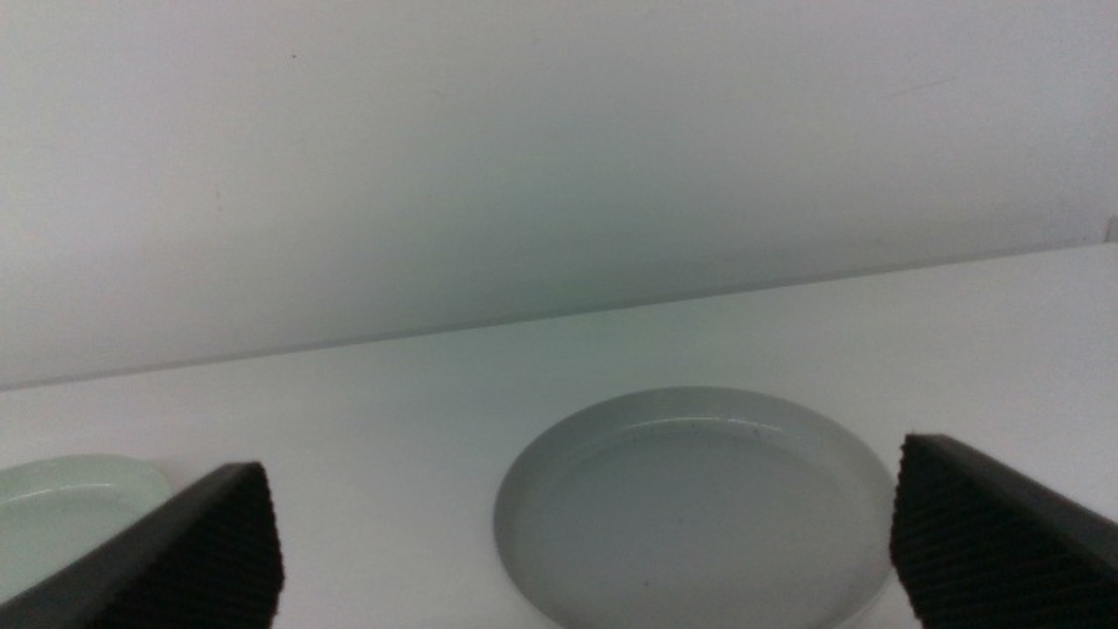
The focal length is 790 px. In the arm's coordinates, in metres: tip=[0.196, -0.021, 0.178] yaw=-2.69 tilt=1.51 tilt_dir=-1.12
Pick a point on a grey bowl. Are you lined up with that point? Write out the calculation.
Grey bowl: pixel (701, 498)
Going straight down, the gripper lands: below the picture
Offset right in the picture ≈ 0.051 m
Offset up in the picture ≈ 0.241 m
Picture right, in the arm's axes = (cos(yaw), sin(yaw)) = (cos(-2.69), sin(-2.69)) = (-0.900, -0.436)
Picture up, in the arm's axes = (-sin(yaw), cos(yaw)) = (0.436, -0.900)
Move = offset right · picture right + offset up · picture up = 0.051 · (-0.900, -0.436) + 0.241 · (0.436, -0.900) = (0.059, -0.239) m
Goal = tip + move = (0.196, -0.021) + (0.059, -0.239) = (0.255, -0.260) m
Distance to move = √(0.059² + (-0.239)²) = 0.246 m
Lined up (within 0.02 m)? 0.246 ≥ 0.02, so no
